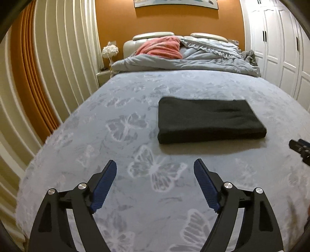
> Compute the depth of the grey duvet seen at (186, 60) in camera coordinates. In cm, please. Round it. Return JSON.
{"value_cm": 102}
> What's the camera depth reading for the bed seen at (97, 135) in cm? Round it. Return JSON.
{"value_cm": 34}
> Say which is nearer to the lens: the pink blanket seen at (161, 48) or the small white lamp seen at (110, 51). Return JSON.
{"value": "pink blanket"}
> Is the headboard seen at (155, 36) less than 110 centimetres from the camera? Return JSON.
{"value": false}
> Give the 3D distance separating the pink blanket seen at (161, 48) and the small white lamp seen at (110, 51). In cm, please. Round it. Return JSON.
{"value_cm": 103}
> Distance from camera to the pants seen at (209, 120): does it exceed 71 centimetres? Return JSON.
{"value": false}
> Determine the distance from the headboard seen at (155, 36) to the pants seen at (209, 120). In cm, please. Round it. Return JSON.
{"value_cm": 173}
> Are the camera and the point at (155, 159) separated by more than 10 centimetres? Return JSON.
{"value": true}
